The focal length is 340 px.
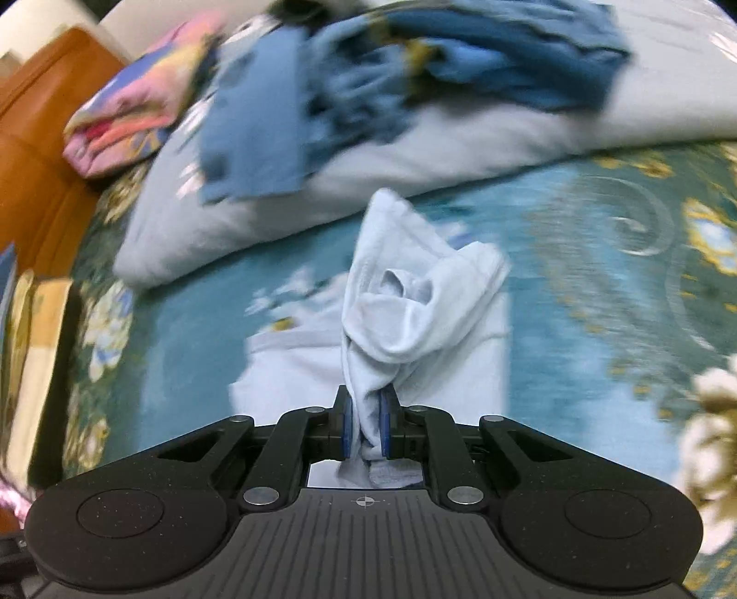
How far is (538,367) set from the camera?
0.234m

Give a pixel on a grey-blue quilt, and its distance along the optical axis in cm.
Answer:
(414,151), 30.5 cm

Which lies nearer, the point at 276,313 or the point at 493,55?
the point at 493,55

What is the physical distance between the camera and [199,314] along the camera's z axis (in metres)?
0.404

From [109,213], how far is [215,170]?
619mm

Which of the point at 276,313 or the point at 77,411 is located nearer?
the point at 276,313

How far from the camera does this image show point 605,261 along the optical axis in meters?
0.238

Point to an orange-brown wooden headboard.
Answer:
(42, 151)

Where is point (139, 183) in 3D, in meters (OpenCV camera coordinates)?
(-0.561, -0.332, 0.684)

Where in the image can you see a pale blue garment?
(405, 298)

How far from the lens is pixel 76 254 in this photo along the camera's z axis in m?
0.717

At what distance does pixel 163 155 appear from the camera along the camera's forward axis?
506mm

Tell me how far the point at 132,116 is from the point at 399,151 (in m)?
0.842

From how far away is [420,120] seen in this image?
0.315m

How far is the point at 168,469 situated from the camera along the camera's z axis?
59mm

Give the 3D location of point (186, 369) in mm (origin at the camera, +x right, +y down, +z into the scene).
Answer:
(-217, 65, 379)

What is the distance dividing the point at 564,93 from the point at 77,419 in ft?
2.819

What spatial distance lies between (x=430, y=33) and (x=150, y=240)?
1.397 ft

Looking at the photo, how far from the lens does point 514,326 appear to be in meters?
0.253

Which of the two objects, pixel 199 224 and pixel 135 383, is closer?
pixel 199 224
